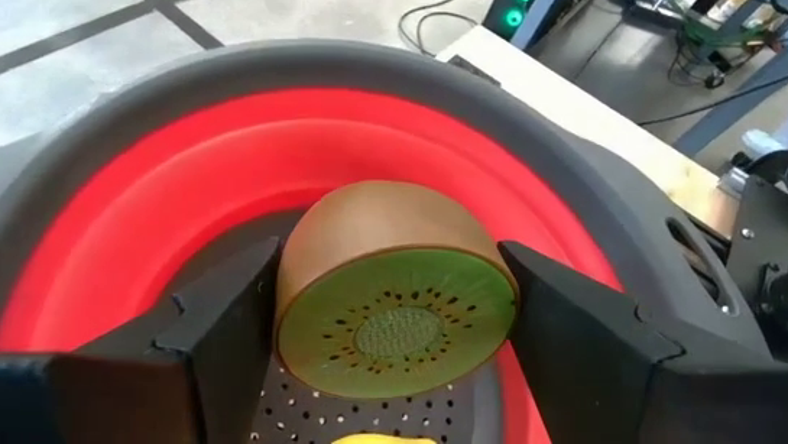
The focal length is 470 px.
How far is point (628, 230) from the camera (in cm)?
15.5
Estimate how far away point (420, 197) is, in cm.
9.1
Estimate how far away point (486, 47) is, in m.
0.57
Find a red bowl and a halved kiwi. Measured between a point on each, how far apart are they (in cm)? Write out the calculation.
Red bowl: pixel (113, 213), depth ≈ 14.2 cm
Halved kiwi: pixel (388, 292), depth ≈ 8.2 cm
Offset in the image plane ≈ 7.9 cm
Depth offset = 14.2 - 8.2 = 6.0 cm
Distance = √(offset in the image plane² + depth offset²) = √(7.9² + 6.0²) = 9.9 cm
